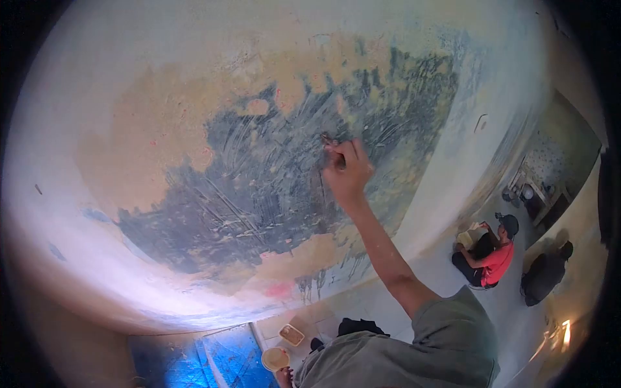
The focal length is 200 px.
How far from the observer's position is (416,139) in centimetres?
43.6

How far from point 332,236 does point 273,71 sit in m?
0.51

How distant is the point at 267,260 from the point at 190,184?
371 millimetres

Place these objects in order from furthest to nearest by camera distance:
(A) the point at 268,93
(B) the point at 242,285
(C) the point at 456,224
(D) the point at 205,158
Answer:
(C) the point at 456,224 > (B) the point at 242,285 > (D) the point at 205,158 > (A) the point at 268,93

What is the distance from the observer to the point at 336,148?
34.1cm

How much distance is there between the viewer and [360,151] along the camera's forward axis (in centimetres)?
32.9

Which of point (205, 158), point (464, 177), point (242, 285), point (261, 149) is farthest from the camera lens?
point (464, 177)

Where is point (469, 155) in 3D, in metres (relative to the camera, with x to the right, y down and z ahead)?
(0.668, -0.166, 0.633)

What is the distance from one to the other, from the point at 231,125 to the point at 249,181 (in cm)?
11.7

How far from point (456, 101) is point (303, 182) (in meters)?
0.46

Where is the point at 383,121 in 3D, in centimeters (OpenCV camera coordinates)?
(14.6, -14.6, 36.1)

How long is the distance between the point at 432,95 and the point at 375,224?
1.053 ft

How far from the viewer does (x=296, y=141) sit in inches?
13.06

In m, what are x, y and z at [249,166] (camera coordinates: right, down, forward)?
(-0.105, -0.048, 0.330)

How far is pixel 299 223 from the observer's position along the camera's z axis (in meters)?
0.51

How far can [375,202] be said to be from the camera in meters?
0.56

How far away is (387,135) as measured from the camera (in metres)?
0.39

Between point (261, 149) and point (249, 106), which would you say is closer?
point (249, 106)

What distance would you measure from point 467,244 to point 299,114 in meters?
2.05

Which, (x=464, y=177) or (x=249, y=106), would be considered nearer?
(x=249, y=106)

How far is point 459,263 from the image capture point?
53.75 inches

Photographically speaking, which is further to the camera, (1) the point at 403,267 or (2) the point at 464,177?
(2) the point at 464,177

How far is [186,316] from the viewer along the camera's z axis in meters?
0.81
